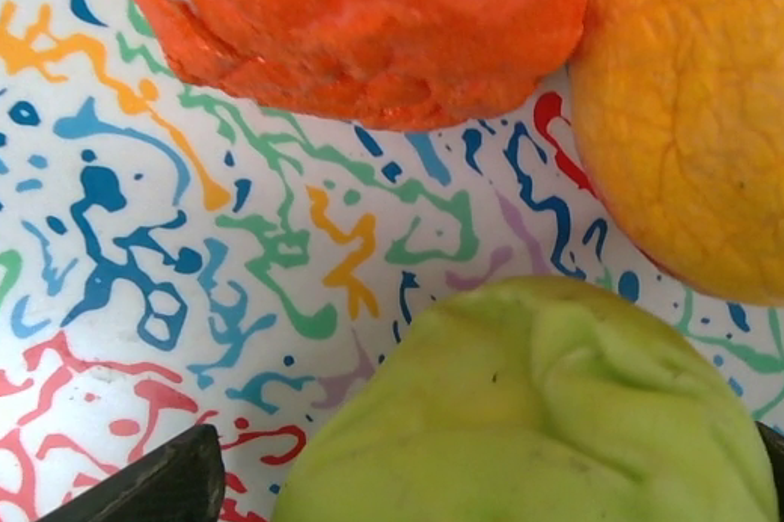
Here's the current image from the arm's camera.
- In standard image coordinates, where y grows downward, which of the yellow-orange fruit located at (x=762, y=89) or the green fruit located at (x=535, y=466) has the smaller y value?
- the yellow-orange fruit
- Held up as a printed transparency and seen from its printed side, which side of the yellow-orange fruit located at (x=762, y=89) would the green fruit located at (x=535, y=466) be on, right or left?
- left
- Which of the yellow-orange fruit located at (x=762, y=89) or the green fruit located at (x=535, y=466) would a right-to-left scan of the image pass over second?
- the green fruit
